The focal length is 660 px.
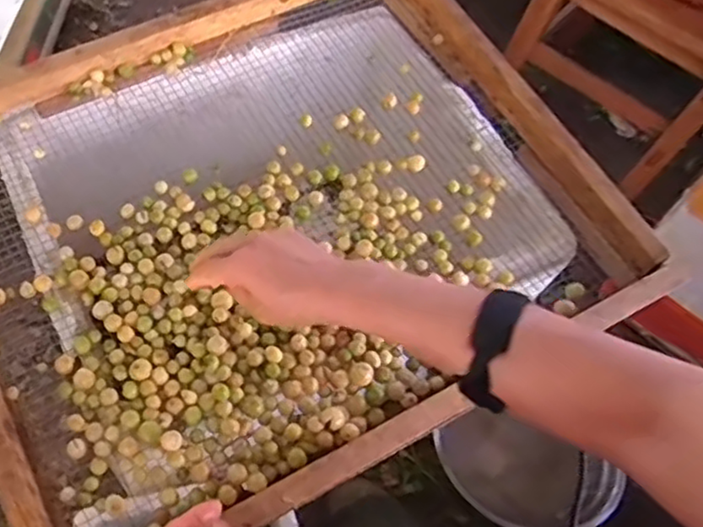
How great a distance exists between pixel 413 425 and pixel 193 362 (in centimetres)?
18.0

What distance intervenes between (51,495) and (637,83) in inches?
44.81

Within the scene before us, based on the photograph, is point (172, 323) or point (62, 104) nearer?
point (172, 323)

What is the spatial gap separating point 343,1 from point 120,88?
0.27 meters

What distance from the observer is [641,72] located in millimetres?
1199

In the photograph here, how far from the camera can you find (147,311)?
53.3cm

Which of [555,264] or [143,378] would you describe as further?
[555,264]

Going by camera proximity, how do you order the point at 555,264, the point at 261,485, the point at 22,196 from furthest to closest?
the point at 555,264
the point at 22,196
the point at 261,485

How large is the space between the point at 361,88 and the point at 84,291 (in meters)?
0.34

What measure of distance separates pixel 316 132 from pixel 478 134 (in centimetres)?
16.2

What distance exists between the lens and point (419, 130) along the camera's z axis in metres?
0.68

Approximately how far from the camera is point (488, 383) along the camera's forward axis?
41.9 centimetres

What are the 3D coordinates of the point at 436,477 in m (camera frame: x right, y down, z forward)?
(0.095, 0.253, 0.789)

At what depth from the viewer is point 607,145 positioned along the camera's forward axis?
1.20m

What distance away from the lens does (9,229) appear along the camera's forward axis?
1.805ft

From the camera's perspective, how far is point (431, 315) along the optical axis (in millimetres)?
424

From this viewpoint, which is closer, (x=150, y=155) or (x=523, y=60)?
(x=150, y=155)

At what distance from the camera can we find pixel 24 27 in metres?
0.98

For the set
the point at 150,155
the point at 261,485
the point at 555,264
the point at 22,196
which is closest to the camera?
the point at 261,485

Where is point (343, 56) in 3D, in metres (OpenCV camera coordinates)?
(-0.014, -0.216, 0.703)

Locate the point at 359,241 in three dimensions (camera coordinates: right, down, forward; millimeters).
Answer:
(4, -19, 599)

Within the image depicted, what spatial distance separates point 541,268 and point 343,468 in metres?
0.27

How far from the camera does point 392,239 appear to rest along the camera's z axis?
0.61 metres
